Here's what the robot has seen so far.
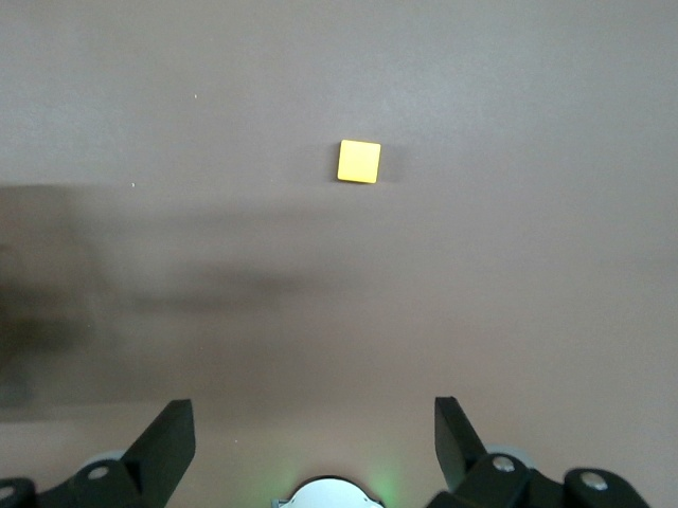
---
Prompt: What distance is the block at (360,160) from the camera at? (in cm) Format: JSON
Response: {"result_cm": 52.8}

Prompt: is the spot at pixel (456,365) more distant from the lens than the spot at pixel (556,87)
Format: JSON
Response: {"result": true}

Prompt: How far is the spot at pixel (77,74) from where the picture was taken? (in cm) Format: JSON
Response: {"result_cm": 54.0}

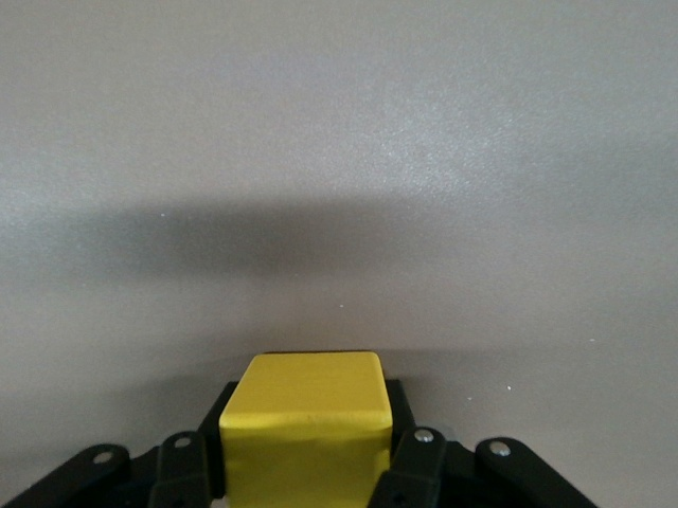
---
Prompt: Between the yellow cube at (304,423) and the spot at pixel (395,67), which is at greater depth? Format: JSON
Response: {"result": "spot at pixel (395,67)"}

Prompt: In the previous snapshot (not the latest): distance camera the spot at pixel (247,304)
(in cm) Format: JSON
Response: {"result_cm": 62.2}

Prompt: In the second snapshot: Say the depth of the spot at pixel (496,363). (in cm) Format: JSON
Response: {"result_cm": 15.6}

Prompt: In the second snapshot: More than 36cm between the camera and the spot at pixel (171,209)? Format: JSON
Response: {"result": false}

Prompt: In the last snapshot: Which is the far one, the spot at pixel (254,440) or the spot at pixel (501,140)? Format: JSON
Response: {"result": "spot at pixel (501,140)"}

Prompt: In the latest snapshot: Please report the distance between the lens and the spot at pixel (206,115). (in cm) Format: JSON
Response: {"result_cm": 14.4}

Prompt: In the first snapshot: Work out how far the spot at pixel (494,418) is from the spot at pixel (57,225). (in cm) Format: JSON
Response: {"result_cm": 73.8}

